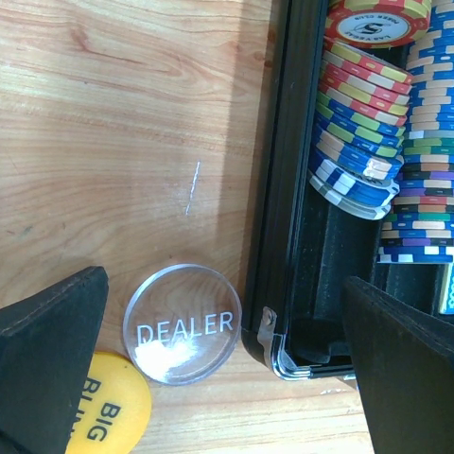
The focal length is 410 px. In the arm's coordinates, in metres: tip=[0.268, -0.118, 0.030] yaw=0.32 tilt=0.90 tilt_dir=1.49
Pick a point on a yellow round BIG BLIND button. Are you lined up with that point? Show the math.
Yellow round BIG BLIND button: at (113, 411)
Spot straight below the gripper: (198, 272)
Gap right in the image ≈ -0.035 m
Gap up in the image ≈ -0.053 m
Image right, in the arm's axes = (cos(yaw), sin(yaw)) = (cos(0.32), sin(0.32)) = (0.949, 0.315)
Image up, in the arm's axes = (-sin(yaw), cos(yaw)) = (-0.315, 0.949)
Move = gap right * image right + gap up * image up = -0.035 * (0.949, 0.315) + (-0.053) * (-0.315, 0.949) = (-0.017, -0.061) m
New position = tip + move = (0.268, -0.118) + (-0.017, -0.061) = (0.251, -0.179) m
Length of the move = sqrt((-0.017)^2 + (-0.061)^2) = 0.063 m
Lined up (within 0.02 m)? 0.063 >= 0.02, so no
